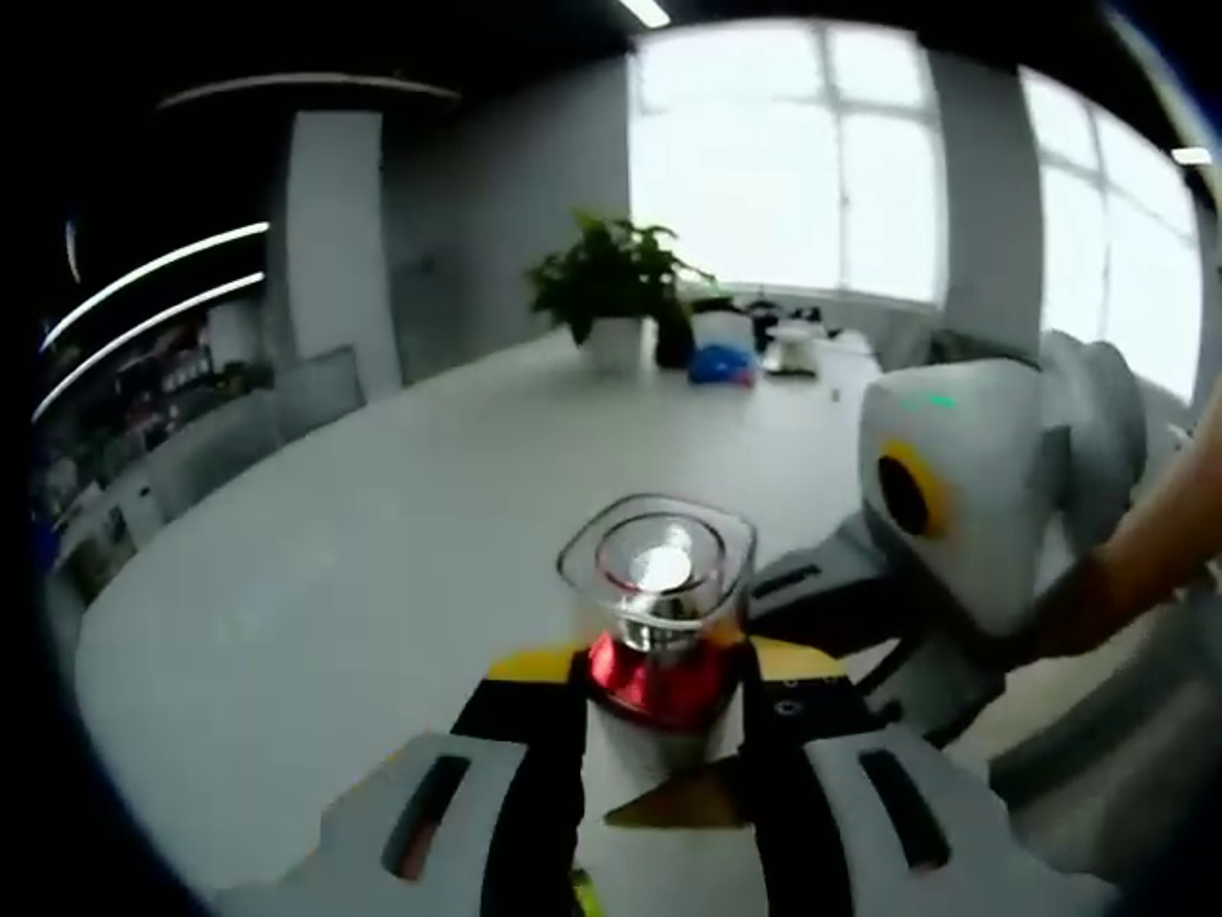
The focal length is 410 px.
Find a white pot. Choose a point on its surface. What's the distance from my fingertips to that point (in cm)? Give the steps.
Where the fingertips would meet: at (642, 627), depth ≈ 12.4 cm
White pot: at (613, 344), depth ≈ 80.1 cm
Forward = object depth - fingertip depth = 80.1 - 12.4 = 67.7 cm
Right of the fingertips ≈ -7.2 cm
Down from the fingertips ≈ -30.7 cm
Straight-line distance = √(forward² + right² + down²) = √(67.7² + (-7.2)² + (-30.7)²) = 74.7 cm
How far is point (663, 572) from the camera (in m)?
0.089
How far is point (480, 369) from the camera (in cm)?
104.3
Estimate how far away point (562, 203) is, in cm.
201.0
